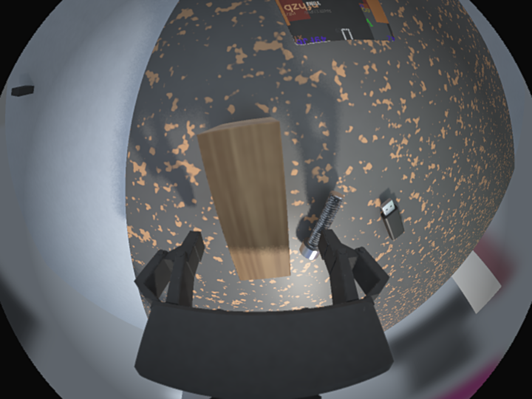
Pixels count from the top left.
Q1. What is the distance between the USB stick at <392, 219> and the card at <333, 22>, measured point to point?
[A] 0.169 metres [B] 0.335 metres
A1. A

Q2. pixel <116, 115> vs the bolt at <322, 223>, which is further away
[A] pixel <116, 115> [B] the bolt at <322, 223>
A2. A

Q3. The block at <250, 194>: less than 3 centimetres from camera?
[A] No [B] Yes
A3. A

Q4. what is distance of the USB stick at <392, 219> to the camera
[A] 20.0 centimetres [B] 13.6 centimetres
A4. B

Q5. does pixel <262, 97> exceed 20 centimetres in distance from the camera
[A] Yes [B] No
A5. B

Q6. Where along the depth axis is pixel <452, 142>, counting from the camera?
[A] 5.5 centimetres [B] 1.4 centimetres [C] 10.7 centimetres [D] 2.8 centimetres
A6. C

